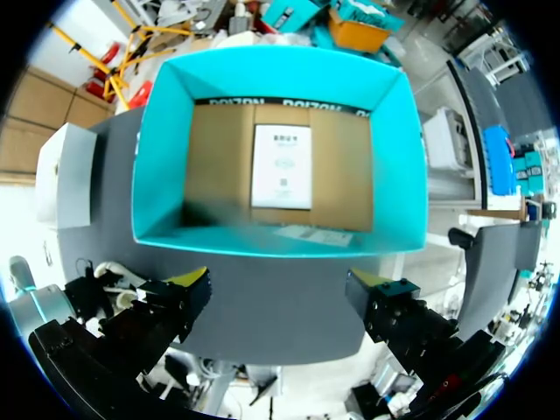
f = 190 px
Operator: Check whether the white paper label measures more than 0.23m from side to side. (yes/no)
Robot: No.
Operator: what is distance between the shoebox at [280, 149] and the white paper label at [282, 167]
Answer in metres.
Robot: 0.037
